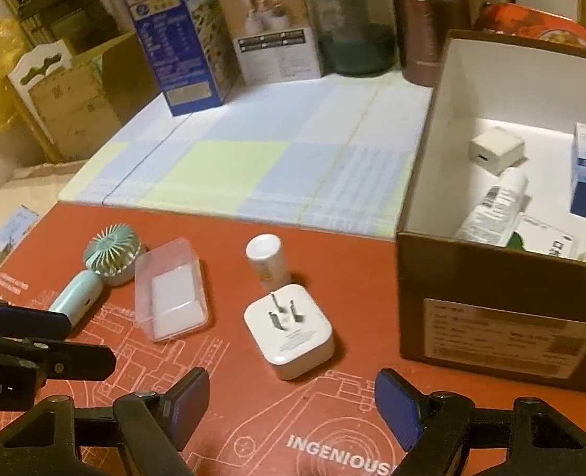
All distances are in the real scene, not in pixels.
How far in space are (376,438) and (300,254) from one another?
175mm

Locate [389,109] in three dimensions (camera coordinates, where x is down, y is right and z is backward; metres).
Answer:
(-0.172, 0.126, -0.496)

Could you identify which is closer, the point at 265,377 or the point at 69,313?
the point at 265,377

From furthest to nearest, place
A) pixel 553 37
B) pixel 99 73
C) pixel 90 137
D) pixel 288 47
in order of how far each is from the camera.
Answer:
1. pixel 90 137
2. pixel 99 73
3. pixel 288 47
4. pixel 553 37

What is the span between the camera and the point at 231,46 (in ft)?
2.120

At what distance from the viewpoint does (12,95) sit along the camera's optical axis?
118.4 cm

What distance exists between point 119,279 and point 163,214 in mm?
104

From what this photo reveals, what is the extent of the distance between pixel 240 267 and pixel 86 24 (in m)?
1.956

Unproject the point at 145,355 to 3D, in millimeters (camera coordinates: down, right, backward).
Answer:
(95, -123, -301)

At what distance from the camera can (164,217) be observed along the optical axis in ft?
1.433

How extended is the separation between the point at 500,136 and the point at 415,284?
268 millimetres

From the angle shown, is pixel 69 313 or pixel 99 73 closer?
pixel 69 313

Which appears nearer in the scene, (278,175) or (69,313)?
(69,313)

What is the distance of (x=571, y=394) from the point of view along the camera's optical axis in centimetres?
19.9

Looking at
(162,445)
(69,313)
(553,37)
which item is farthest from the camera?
(553,37)

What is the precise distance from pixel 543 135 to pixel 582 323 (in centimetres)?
33.0

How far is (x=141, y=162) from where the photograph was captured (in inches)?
21.46

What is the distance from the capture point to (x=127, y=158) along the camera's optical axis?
1.862ft

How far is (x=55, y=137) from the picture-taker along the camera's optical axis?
1287 millimetres

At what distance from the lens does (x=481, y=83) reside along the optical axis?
406mm

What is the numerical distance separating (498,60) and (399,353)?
350mm

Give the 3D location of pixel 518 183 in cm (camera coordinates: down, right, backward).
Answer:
(-5.3, 20.1, -31.1)

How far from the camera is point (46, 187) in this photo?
1223mm
